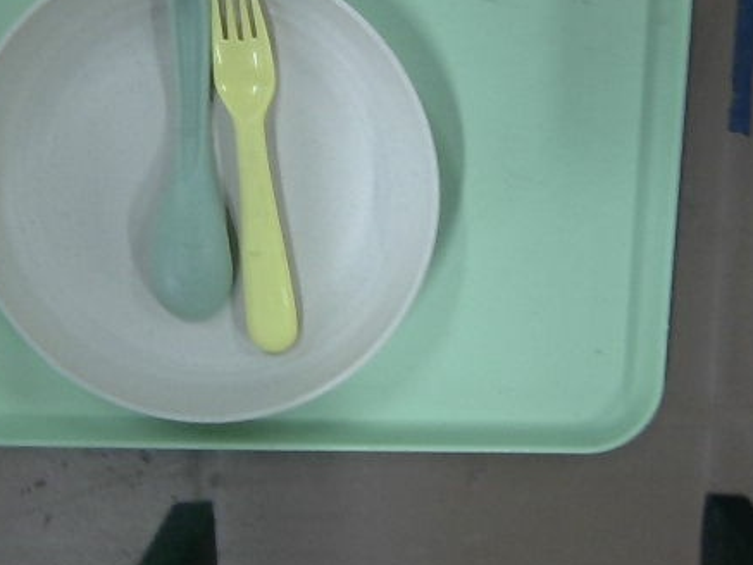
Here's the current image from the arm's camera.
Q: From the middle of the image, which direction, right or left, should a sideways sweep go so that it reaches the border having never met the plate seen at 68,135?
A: right
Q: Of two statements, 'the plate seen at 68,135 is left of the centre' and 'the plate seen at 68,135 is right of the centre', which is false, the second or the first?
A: the second
